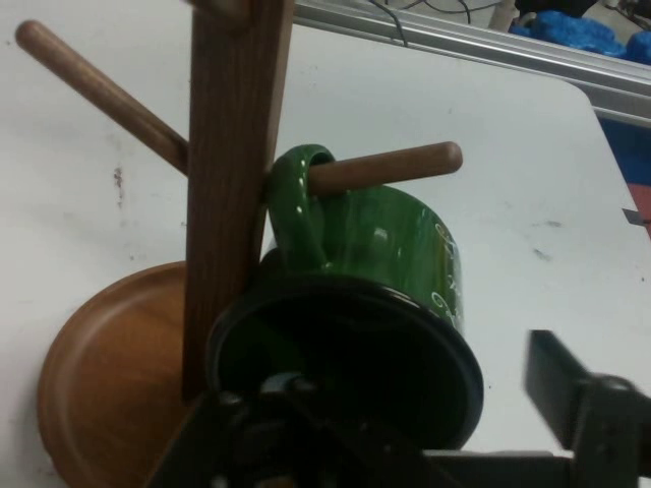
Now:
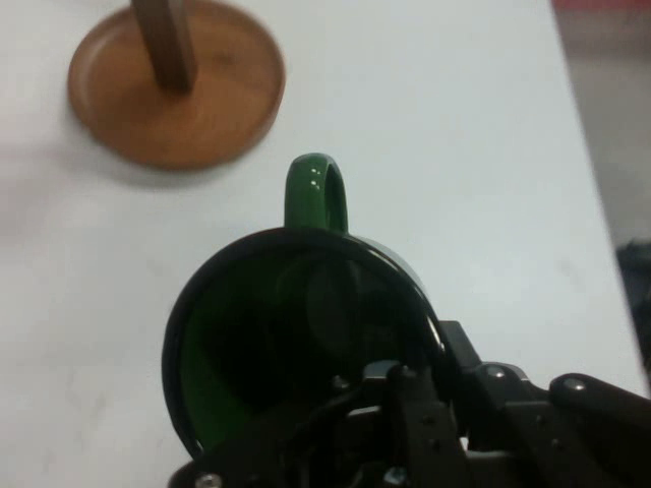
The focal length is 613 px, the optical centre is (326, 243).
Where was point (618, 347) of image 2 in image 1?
out of view
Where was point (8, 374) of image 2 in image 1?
out of view
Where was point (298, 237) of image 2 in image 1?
moved
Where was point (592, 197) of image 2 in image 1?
out of view
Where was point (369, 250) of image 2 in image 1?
moved
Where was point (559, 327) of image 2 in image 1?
out of view
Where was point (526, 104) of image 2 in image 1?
out of view
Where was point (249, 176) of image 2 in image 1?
out of view
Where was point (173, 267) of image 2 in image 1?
out of view
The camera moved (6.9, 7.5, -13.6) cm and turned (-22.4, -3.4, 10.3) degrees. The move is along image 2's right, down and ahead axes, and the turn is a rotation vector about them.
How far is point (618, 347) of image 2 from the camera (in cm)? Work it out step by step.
Same point in image 1: out of view, so can't triangulate
Depth by eye ≈ 38.4 cm
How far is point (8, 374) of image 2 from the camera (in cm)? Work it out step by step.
Same point in image 1: out of view, so can't triangulate
Depth by eye ≈ 36.3 cm
